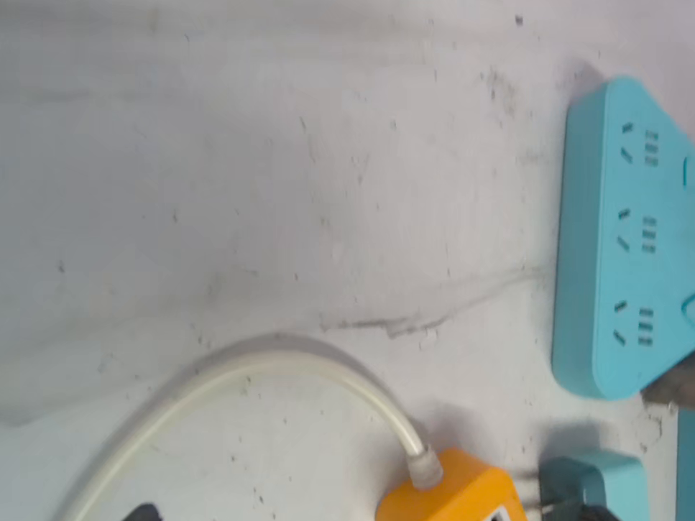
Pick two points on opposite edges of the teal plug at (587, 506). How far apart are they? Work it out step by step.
True size ≈ 4.8 cm
Opposite edges: (543, 511), (648, 500)
Apparent size = √((648 − 543)² + (511 − 500)²) = 106 px
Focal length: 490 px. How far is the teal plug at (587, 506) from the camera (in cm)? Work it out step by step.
Distance from the camera = focal length × true size ÷ apparent size = 490 × 4.8 ÷ 106 = 22.2 cm
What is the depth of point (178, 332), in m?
0.175
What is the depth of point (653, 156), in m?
0.243
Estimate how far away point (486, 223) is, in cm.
23.8
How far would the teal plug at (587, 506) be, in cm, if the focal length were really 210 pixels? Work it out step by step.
Distance from the camera = focal length × true size ÷ apparent size = 210 × 4.8 ÷ 106 = 9.5 cm
